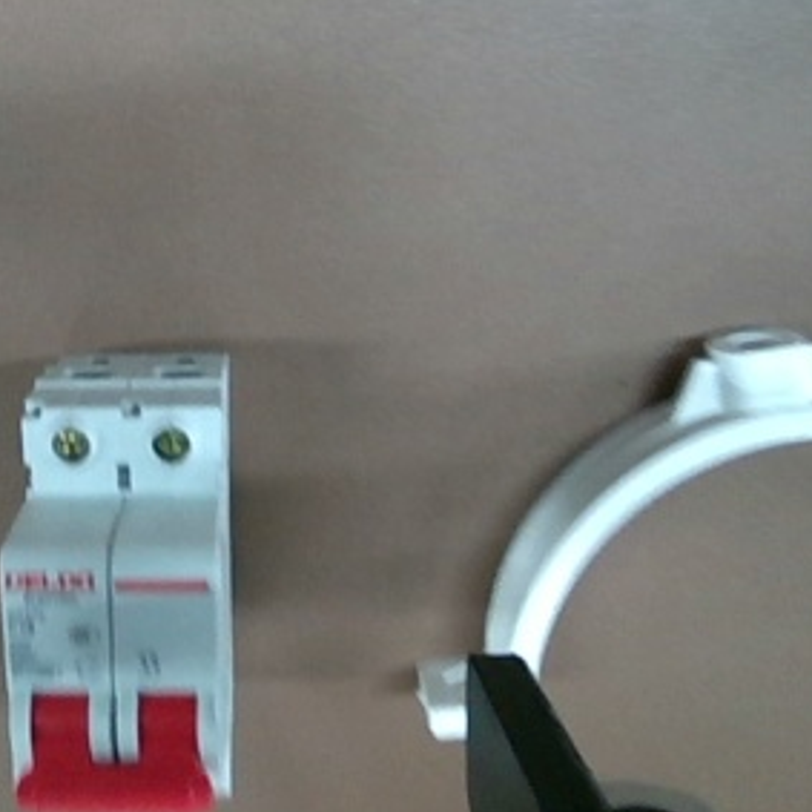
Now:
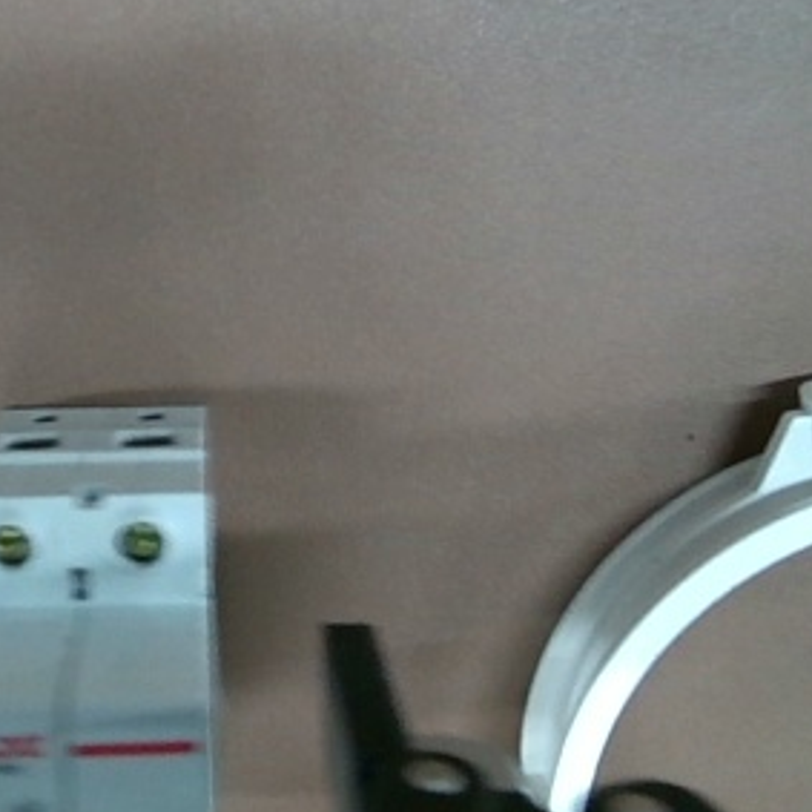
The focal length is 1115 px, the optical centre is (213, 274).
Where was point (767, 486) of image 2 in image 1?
[680, 418]
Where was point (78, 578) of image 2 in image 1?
[124, 471]
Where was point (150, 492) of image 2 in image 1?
[182, 406]
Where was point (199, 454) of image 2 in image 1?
[222, 384]
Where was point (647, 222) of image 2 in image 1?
[585, 208]
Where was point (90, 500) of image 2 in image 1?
[134, 412]
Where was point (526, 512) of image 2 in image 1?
[489, 442]
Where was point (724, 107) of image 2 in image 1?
[646, 116]
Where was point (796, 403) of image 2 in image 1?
[702, 352]
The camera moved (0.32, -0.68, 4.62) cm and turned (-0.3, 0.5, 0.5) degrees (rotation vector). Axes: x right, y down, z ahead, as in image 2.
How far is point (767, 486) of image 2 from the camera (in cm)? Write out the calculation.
In image 1: (680, 418)
Lens distortion: small
Corrected for the turn = (680, 418) rotated by (0.3, -0.5, -0.5) degrees = (670, 408)
Parallax in x = 670 - 767 = -97 px
Pixels from centre = 670 - 213 = 457 px
Depth = (focal length × move right - pixels from centre × move ahead) / parallax = (1115 × 0.32 - 457 × 4.62) / (-97) = (356.8 - 2111.34) / (-97) = -1754.54 / (-97) = 18.1 cm
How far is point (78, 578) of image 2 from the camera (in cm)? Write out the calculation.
In image 1: (124, 471)
Lens distortion: small
Corrected for the turn = (124, 471) rotated by (0.3, -0.5, -0.5) degrees = (116, 466)
Parallax in y = 466 - 578 = -112 px
Pixels from centre = 466 - 274 = 192 px
Depth = (focal length × move down - pixels from centre × move ahead) / parallax = (1115 × (-0.68) - 192 × 4.62) / (-112) = (-758.2 - 887.04) / (-112) = -1645.24 / (-112) = 14.7 cm
